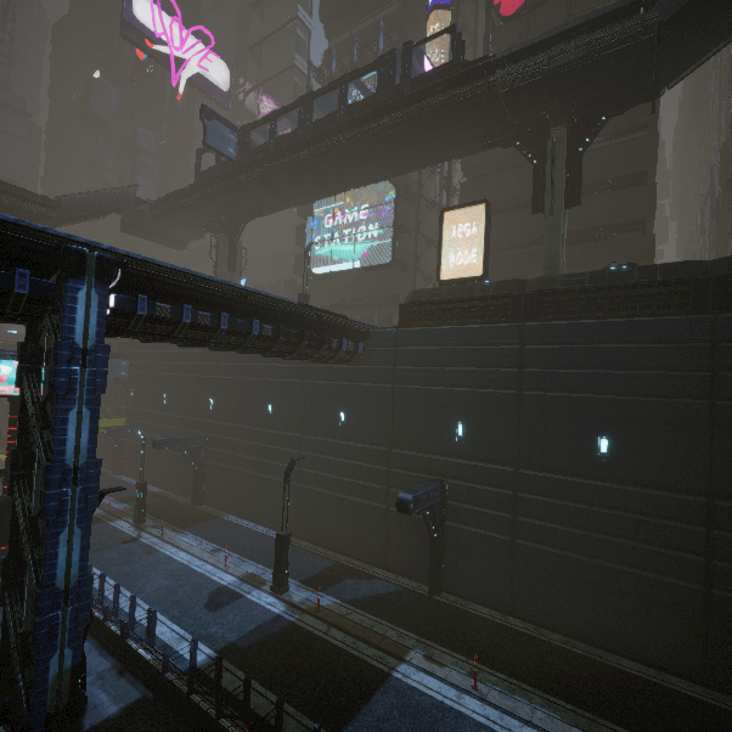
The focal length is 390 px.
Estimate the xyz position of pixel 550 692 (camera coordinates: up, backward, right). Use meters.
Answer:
(-9.93, -11.61, 5.59)

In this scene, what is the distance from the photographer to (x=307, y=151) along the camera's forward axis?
2498 cm

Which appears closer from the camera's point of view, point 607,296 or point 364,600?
point 607,296

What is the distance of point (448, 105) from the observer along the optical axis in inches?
781

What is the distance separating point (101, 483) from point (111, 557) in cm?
1532

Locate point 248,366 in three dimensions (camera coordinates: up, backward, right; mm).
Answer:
(-67, -25495, -7700)

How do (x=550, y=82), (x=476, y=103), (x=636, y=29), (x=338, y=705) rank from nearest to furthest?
(x=338, y=705)
(x=636, y=29)
(x=550, y=82)
(x=476, y=103)

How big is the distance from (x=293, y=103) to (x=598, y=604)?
3134 centimetres

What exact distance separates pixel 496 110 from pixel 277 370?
18.2 meters

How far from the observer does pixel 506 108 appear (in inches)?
782

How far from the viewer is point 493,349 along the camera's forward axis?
1668 centimetres

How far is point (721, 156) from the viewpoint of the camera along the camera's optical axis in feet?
101

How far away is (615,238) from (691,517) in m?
17.4

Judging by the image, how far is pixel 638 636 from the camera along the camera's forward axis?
13.3 meters

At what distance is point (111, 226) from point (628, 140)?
77.2 meters

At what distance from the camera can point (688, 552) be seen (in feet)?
41.9

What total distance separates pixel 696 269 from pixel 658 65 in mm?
9319

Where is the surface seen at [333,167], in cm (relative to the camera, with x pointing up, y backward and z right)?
(1301, -2581, -212)

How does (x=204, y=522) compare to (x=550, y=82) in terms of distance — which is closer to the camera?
(x=550, y=82)

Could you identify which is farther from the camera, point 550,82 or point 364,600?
point 550,82

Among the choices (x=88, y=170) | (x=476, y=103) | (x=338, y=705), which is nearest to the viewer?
(x=338, y=705)

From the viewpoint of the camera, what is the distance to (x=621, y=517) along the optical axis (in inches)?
539

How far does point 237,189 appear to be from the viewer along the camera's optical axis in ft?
96.9
